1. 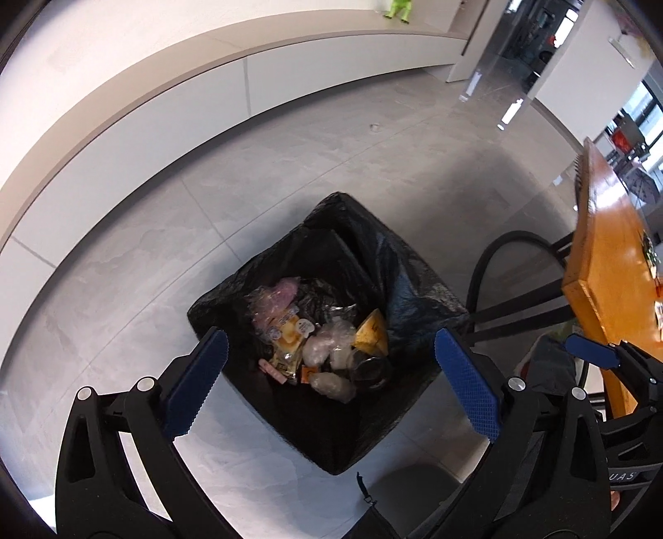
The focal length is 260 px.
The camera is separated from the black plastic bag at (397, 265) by 39 centimeters.
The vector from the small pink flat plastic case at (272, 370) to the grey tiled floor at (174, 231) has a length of 43 centimeters.
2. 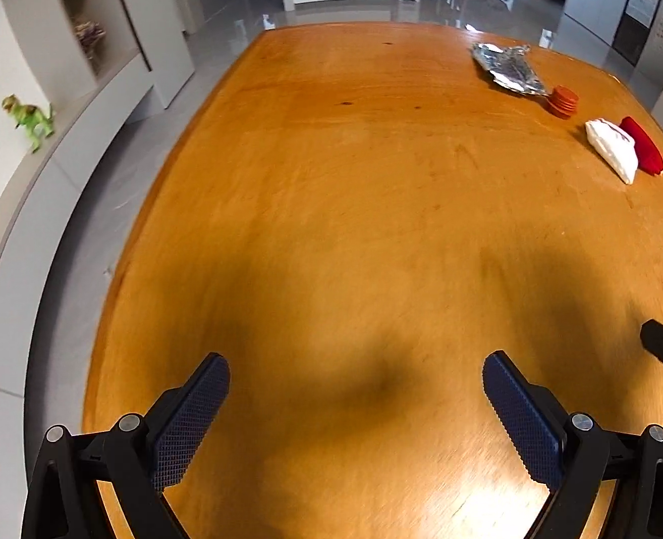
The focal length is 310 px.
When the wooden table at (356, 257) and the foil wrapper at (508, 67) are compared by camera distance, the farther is the foil wrapper.
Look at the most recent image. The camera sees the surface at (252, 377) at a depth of 17 centimeters.
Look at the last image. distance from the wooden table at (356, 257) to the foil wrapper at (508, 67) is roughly 34 centimeters
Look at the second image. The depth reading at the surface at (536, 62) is 34 centimeters.
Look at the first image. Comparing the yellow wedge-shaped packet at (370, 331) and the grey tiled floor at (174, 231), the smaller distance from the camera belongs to the yellow wedge-shaped packet.
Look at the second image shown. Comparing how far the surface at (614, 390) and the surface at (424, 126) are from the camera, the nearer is the surface at (614, 390).
